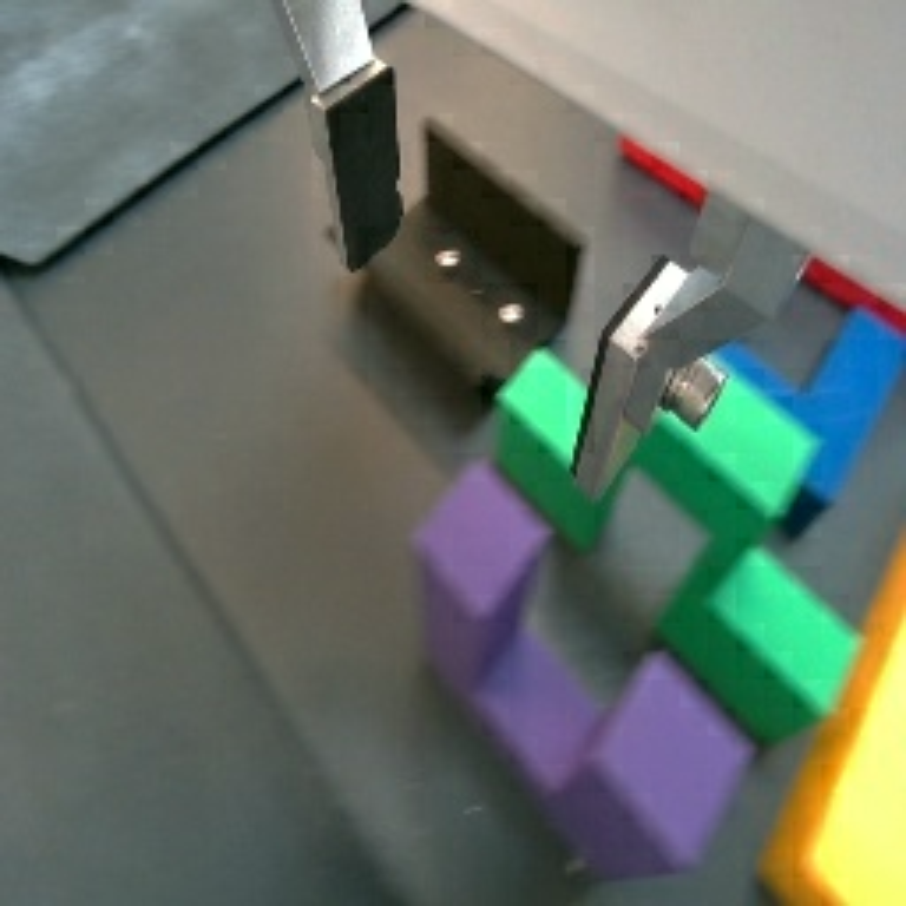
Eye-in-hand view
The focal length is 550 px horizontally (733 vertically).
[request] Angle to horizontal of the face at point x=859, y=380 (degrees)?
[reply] 0°
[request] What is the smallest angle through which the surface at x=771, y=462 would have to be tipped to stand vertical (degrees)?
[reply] 89°
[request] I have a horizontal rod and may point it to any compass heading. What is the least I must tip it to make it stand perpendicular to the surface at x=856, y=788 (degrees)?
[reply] 87°
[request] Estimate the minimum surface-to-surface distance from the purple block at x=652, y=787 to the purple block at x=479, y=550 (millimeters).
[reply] 36 mm
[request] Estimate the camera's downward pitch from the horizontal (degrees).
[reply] 59°
